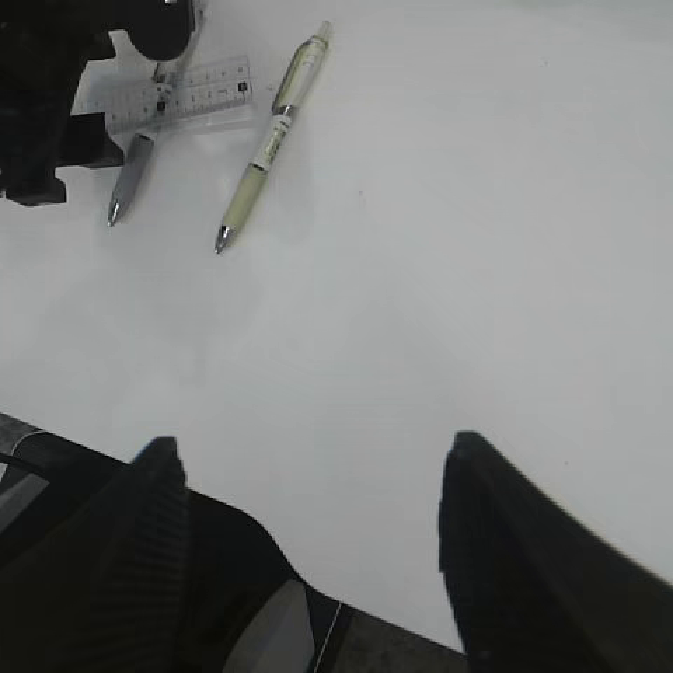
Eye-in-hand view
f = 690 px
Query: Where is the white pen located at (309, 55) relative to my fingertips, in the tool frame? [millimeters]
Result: right by 6, up by 42 and forward by 321
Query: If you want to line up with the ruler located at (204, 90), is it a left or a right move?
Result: left
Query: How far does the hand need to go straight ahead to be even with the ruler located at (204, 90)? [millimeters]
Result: 328
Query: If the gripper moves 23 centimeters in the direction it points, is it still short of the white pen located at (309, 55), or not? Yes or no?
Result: yes
